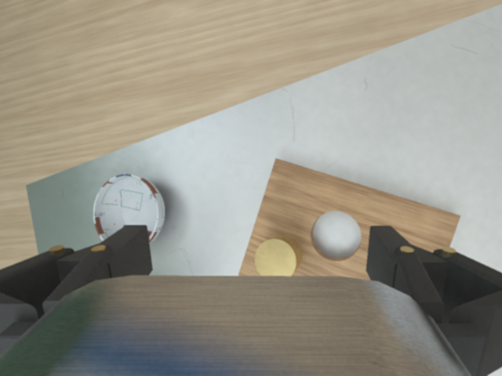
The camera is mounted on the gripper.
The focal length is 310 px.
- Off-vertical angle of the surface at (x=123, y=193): 48°
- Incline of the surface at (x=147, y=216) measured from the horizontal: 0°
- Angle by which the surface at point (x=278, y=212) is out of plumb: 90°
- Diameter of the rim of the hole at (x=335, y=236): 4.6 centimetres
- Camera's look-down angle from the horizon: 69°
